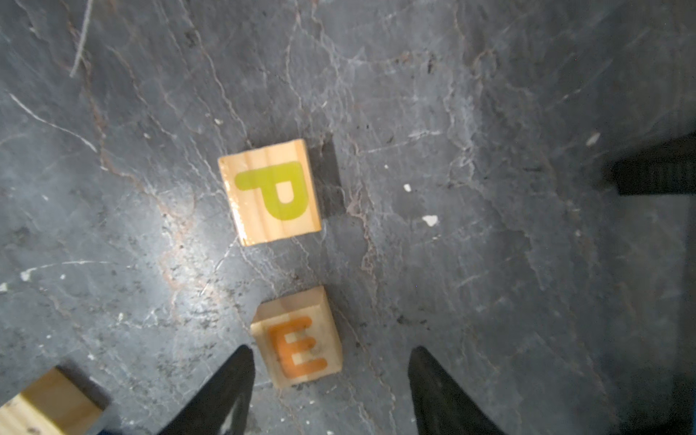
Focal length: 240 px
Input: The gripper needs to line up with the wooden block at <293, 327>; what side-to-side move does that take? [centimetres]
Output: left: 1.7 cm
